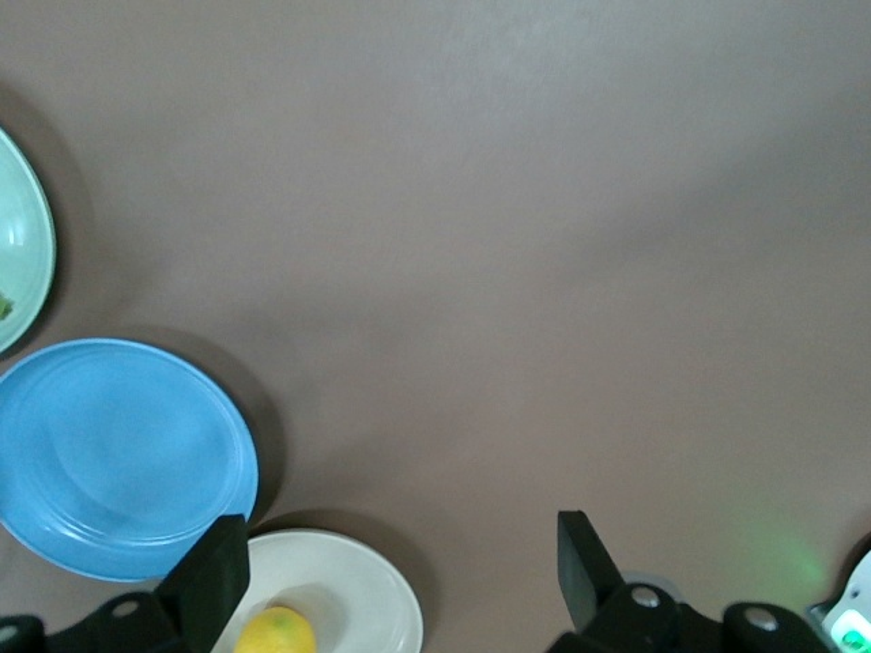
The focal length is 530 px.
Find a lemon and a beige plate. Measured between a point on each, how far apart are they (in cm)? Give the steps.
Lemon: at (275, 633), depth ≈ 39.3 cm
Beige plate: at (369, 599), depth ≈ 42.7 cm
Gap in the image plane ≈ 6.7 cm
Depth gap = 42.7 - 39.3 = 3.4 cm
Total distance = sqrt(gap in the image plane^2 + depth gap^2) = sqrt(6.7^2 + 3.4^2) = 7.5 cm
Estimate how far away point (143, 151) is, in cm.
32.9
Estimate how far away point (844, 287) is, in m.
0.381
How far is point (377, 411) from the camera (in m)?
0.389
